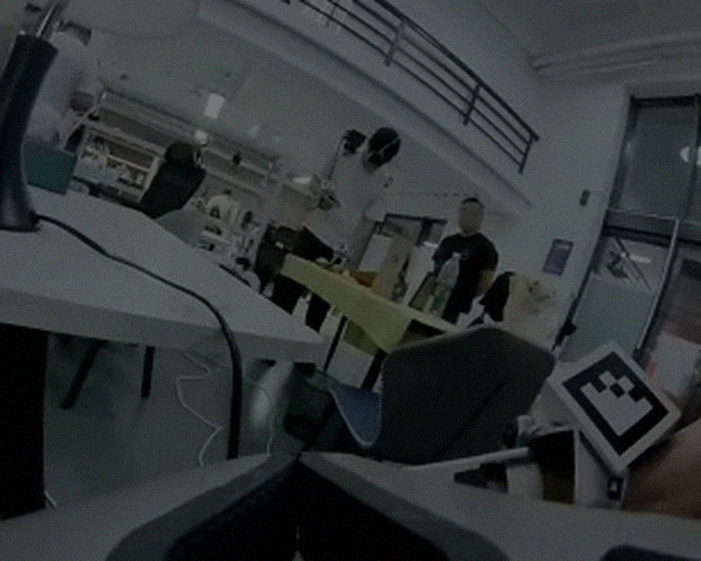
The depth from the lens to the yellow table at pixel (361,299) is 4.4 ft.
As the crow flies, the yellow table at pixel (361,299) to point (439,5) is 14.0 ft.
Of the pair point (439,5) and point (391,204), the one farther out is point (391,204).
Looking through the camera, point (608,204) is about 12.7 ft away.
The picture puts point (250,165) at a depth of 11.1 ft.
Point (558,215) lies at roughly 13.7 ft from the camera.
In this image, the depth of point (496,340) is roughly 2.4 ft.
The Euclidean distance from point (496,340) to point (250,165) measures 10.7 ft.
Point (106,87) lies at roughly 7.7 ft from the camera.
